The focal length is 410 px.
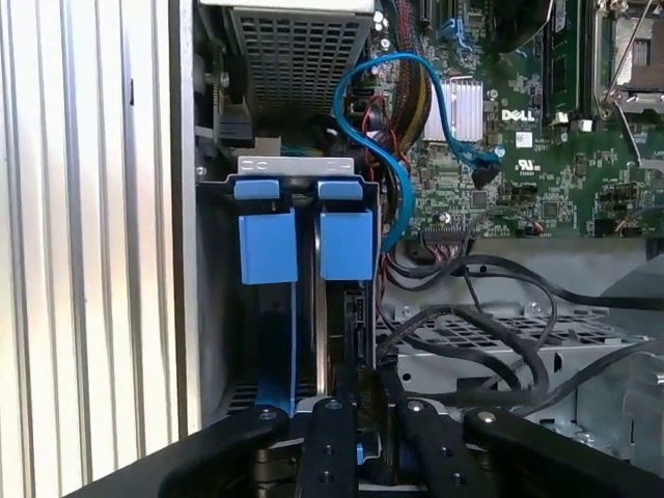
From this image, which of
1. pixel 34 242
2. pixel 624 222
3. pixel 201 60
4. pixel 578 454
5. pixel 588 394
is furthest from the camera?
pixel 624 222

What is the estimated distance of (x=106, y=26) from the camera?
11.39 inches

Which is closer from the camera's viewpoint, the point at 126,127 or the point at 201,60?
the point at 201,60

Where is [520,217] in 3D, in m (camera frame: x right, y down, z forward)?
(0.143, -0.028, 0.310)

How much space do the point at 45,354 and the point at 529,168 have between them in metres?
0.38

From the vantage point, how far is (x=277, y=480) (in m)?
0.10

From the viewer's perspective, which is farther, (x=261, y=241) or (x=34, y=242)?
(x=34, y=242)

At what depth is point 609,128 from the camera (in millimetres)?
314

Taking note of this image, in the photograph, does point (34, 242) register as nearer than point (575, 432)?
No

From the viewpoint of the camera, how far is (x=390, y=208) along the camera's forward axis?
0.719ft

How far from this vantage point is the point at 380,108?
0.816 feet

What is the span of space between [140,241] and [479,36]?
0.29 m

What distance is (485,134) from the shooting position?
0.30 m

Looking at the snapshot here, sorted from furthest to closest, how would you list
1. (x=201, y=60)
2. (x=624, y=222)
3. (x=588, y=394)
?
1. (x=624, y=222)
2. (x=588, y=394)
3. (x=201, y=60)

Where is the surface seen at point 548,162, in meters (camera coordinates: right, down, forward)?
(0.165, -0.070, 0.310)

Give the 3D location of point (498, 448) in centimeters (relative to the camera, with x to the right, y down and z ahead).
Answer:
(3.7, 4.4, 9.1)

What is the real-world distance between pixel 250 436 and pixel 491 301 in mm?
267

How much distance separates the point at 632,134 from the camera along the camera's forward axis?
31.8 cm

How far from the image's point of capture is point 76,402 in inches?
11.44

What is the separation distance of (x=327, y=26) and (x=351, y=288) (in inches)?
3.98

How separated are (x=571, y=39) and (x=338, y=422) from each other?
31.0cm

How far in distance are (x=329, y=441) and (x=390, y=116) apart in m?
0.20

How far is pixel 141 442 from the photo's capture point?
0.30 metres
